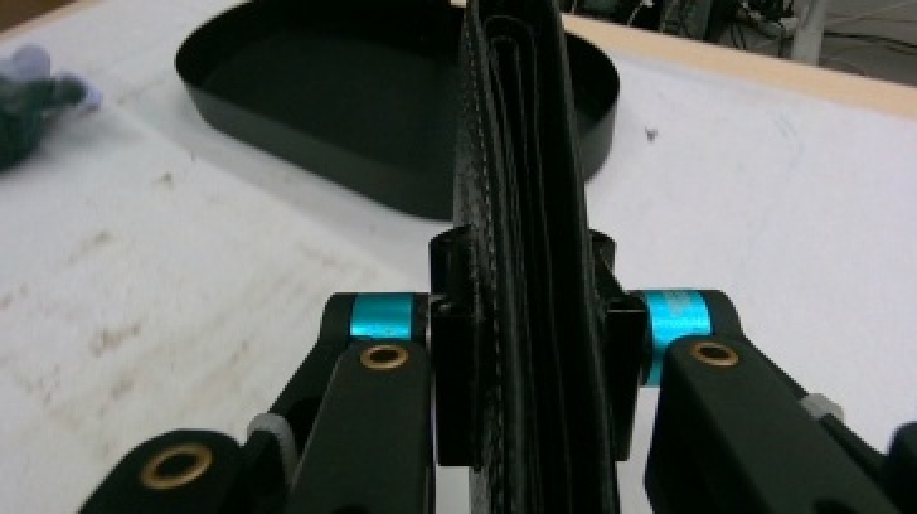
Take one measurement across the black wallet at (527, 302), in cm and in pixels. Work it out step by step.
Actual size ≈ 2.1 cm
Edges: (471, 306), (597, 299)
Size in the image = √((597 − 471)² + (306 − 299)²) = 126 px
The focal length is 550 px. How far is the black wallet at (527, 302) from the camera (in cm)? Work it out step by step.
Distance from the camera = focal length × actual size / size in the image = 550 × 2.1 / 126 = 9.2 cm
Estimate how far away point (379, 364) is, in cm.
7.6
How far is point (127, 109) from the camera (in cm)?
37.2
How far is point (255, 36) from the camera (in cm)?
40.1
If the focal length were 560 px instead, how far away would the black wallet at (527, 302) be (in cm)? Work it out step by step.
Distance from the camera = focal length × actual size / size in the image = 560 × 2.1 / 126 = 9.3 cm
